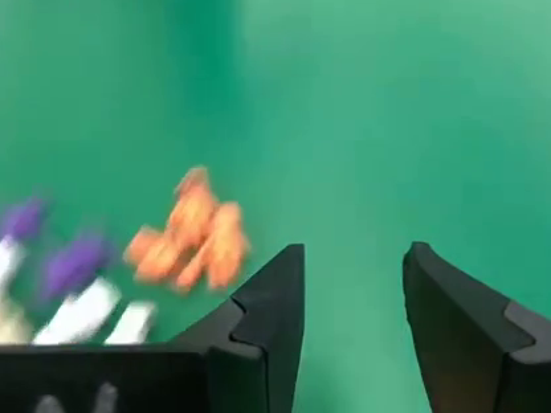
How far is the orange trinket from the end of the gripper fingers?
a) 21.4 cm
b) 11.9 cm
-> b)
